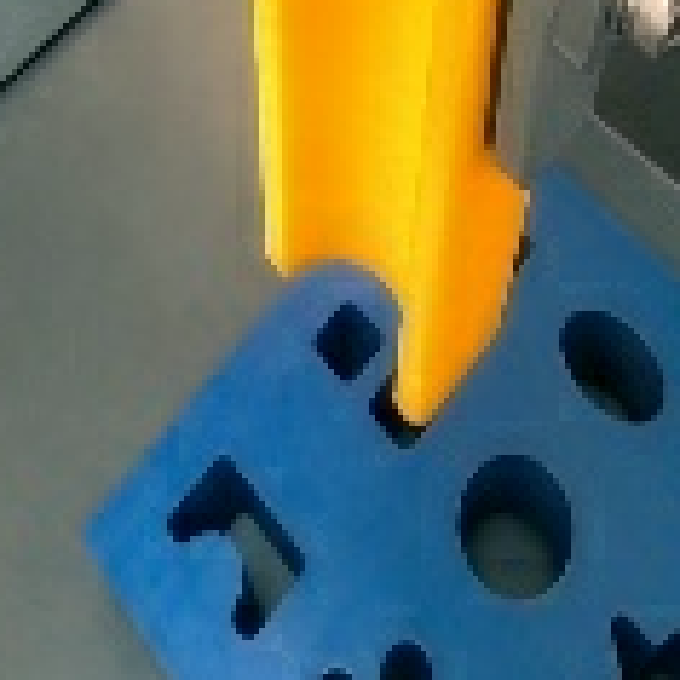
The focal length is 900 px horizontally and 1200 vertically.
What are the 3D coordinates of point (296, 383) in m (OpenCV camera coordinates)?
(-0.017, 0.012, 0.374)

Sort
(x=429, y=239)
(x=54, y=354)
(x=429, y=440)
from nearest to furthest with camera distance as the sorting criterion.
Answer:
(x=429, y=239) → (x=429, y=440) → (x=54, y=354)

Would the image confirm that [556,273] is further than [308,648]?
Yes

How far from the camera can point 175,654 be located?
339mm

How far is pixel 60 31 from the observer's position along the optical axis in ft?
1.712

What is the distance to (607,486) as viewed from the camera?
0.347 meters

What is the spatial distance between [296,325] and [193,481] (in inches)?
2.52

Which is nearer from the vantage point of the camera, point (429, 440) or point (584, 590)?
point (584, 590)

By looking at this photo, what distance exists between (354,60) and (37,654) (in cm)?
30.6

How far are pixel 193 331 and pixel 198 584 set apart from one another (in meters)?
0.121

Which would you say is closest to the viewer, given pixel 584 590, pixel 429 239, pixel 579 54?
pixel 579 54

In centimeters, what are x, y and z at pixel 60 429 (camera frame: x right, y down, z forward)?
(-13.1, 3.0, 43.1)

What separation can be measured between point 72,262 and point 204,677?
0.647 ft

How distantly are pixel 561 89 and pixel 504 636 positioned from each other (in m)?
0.240

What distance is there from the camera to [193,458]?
0.366 meters

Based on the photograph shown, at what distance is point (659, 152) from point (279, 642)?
263 millimetres

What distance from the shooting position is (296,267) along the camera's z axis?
0.622 ft

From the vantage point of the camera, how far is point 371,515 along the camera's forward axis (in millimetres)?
351

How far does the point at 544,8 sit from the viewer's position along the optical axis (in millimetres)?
106

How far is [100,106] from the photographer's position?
1.643 feet

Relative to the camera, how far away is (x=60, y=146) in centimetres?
49.2

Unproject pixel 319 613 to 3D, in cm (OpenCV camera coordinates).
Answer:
(-0.7, 7.4, 34.0)

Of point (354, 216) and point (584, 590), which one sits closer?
point (354, 216)
